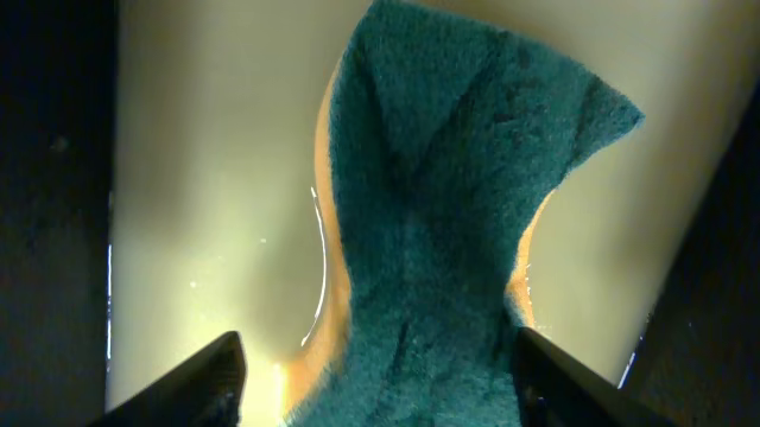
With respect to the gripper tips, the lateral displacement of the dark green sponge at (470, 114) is 0.02 meters to the right.
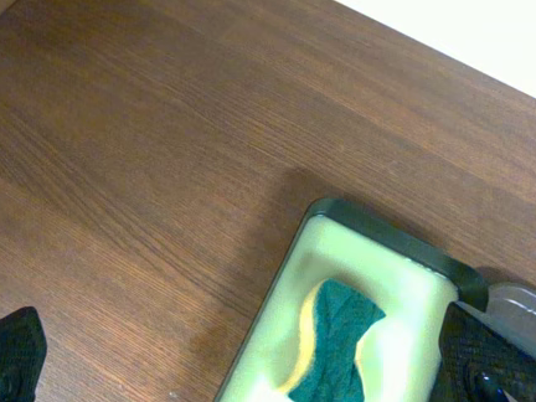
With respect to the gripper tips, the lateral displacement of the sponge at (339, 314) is 0.09 meters to the right.
